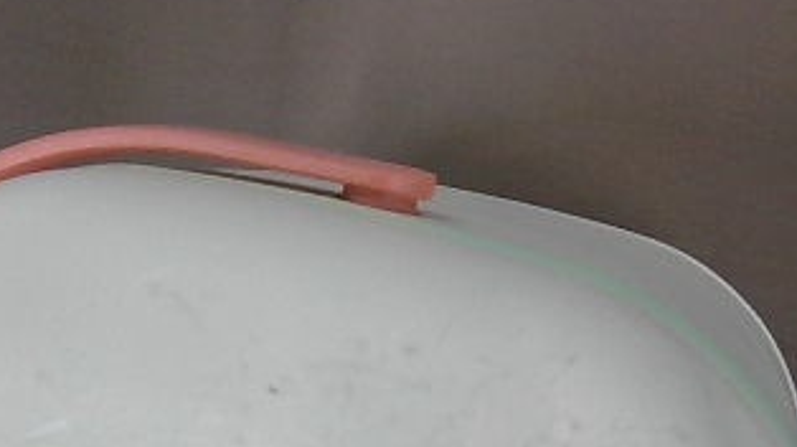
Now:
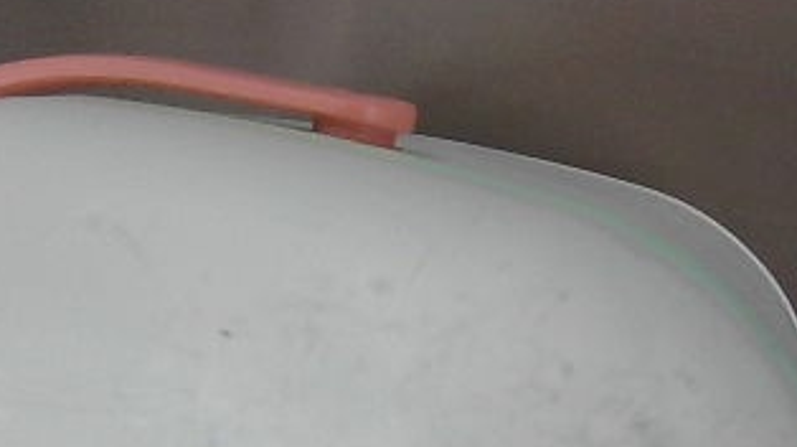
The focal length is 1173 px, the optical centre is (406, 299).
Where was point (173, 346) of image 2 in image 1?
[226, 400]
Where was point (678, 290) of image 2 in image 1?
[673, 354]
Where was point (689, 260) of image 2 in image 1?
[682, 325]
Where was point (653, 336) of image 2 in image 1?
[651, 395]
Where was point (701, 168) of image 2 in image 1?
[694, 214]
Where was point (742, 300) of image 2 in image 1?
[729, 360]
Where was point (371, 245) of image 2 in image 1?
[403, 312]
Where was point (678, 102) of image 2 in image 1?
[672, 153]
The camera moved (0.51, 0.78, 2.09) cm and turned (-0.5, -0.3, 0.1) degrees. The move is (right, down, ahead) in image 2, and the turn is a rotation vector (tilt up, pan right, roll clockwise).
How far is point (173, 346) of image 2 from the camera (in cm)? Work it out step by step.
Match in image 1: (226, 400)
Lens distortion: small
With the camera's turn undone = (226, 400) rotated by (0.5, 0.3, -0.1) degrees = (233, 390)
Parallax in x = 233 - 173 = 60 px
Pixels from centre = 233 - 406 = -173 px
Depth = (focal length × move right - pixels from centre × move ahead) / parallax = (1173 × 0.51 - (-173) × 2.09) / 60 = (598.23 - (-361.57)) / 60 = 959.8 / 60 = 16.0 cm
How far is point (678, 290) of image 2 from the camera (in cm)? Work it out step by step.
Match in image 1: (673, 354)
Lens distortion: small
With the camera's turn undone = (673, 354) rotated by (0.5, 0.3, -0.1) degrees = (679, 343)
Parallax in y = 343 - 290 = 53 px
Pixels from centre = 343 - 299 = 44 px
Depth = (focal length × move down - pixels from centre × move ahead) / parallax = (1173 × 0.78 - 44 × 2.09) / 53 = (914.94 - 91.96) / 53 = 822.98 / 53 = 15.5 cm
